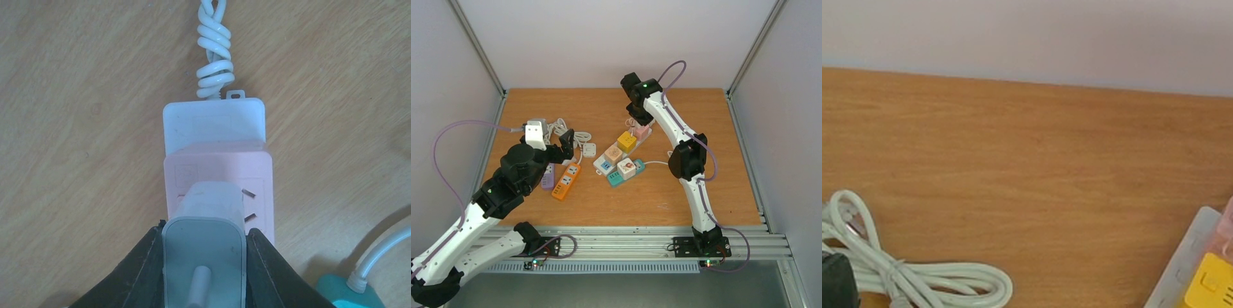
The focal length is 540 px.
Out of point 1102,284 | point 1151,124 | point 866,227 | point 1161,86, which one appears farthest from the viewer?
point 1161,86

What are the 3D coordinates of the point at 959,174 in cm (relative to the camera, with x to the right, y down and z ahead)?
(-6.9, 2.0, 58.3)

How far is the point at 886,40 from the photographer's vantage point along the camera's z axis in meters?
0.655

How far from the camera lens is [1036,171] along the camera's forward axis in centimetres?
60.5

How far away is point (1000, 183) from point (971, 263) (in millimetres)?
116

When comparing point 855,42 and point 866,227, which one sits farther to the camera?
point 855,42

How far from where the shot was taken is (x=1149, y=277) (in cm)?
52.9

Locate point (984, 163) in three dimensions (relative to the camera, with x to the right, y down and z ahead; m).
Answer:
(-0.045, 0.009, 0.600)

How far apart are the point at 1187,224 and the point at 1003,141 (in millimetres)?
227

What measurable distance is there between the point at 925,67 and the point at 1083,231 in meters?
0.296

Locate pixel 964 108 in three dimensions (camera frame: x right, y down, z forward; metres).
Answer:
(-0.073, -0.055, 0.657)

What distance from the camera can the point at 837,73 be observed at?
2.174ft

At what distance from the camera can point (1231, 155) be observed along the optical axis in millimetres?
683

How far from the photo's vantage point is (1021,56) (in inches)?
27.20

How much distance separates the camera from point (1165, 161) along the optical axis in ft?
2.148

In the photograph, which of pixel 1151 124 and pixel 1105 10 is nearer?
pixel 1105 10

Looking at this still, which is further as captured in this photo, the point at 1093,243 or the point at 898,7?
the point at 898,7

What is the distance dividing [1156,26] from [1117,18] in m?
0.058

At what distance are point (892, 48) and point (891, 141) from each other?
5.17 inches

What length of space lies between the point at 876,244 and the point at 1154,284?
25.8cm

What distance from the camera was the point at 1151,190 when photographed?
614 millimetres

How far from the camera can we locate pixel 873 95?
2.121 ft

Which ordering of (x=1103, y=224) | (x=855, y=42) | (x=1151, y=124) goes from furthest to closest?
(x=1151, y=124)
(x=855, y=42)
(x=1103, y=224)
